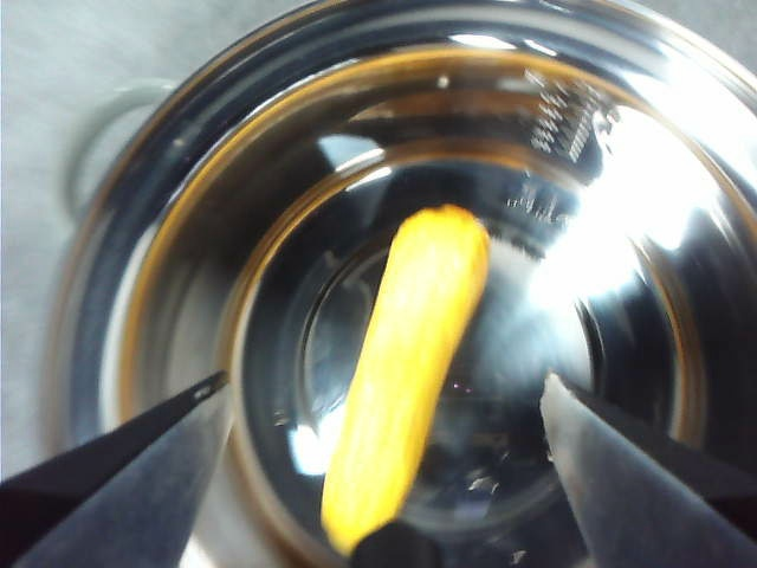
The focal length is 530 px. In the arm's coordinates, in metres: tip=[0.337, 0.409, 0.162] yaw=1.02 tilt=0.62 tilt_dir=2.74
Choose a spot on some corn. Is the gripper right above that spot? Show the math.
Corn: pixel (408, 379)
Going straight down, the gripper lands at: (403, 394)
Gap right in the picture ≈ 0.002 m
Gap up in the picture ≈ 0.006 m
Picture right, in the arm's axes = (cos(yaw), sin(yaw)) = (cos(1.02), sin(1.02)) = (0.523, 0.852)
Picture up, in the arm's axes = (-sin(yaw), cos(yaw)) = (-0.852, 0.523)
Move = gap right * picture right + gap up * picture up = 0.002 * (0.523, 0.852) + 0.006 * (-0.852, 0.523) = (-0.004, 0.005) m
Target = tip + move = (0.337, 0.409) + (-0.004, 0.005) = (0.333, 0.414) m
Distance to move = sqrt((-0.004)^2 + 0.005^2) = 0.006 m
Lined up (within 0.02 m)? 0.006 < 0.02, so yes
